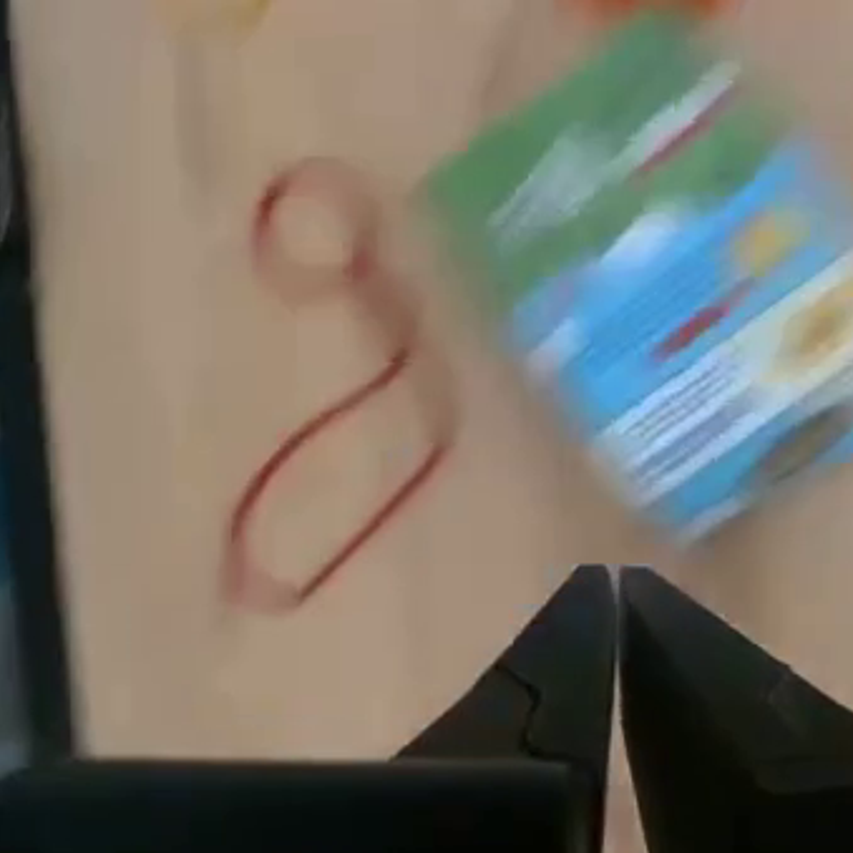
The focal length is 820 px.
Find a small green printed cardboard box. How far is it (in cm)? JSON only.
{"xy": [685, 298], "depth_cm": 18.0}
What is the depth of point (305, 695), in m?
0.224
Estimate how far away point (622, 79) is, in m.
0.185
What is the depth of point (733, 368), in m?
0.178
